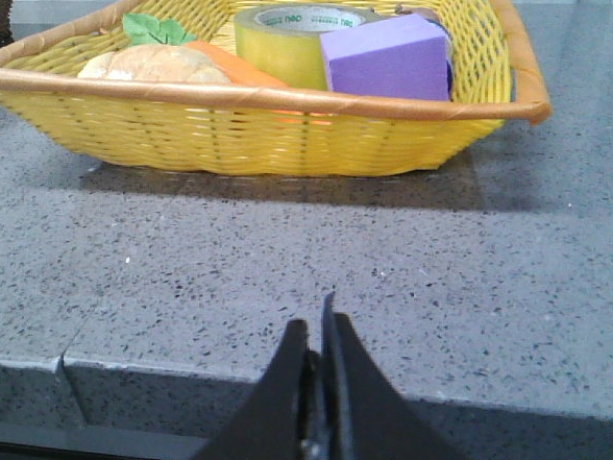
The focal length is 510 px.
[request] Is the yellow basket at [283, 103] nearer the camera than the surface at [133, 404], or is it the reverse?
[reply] The surface at [133, 404], it seems.
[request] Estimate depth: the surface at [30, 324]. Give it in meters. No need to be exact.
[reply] It's roughly 0.21 meters from the lens.
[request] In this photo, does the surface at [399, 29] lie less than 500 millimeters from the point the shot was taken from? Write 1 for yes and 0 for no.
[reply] 1
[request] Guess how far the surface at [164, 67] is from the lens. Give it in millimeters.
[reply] Estimated at 291 millimeters.
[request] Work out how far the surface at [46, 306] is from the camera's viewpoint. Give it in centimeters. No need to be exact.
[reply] Somewhere near 22 centimeters.
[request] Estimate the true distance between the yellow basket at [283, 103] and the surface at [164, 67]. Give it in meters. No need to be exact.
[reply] Approximately 0.10 meters.
